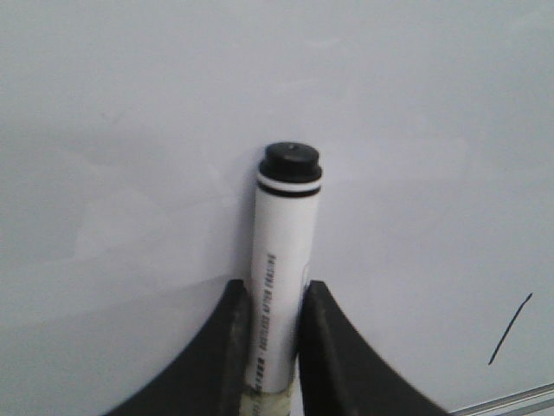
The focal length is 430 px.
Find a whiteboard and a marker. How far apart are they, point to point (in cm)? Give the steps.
Whiteboard: pixel (143, 108), depth ≈ 8.7 cm
Marker: pixel (289, 172), depth ≈ 9.6 cm
Difference in the image plane ≈ 3.3 cm
Depth difference = 9.6 - 8.7 = 0.9 cm
Total distance = sqrt(difference in the image plane^2 + depth difference^2) = sqrt(3.3^2 + 0.9^2) = 3.4 cm
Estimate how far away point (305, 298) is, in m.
0.10
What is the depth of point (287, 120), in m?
0.10
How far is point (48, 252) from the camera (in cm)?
9.9
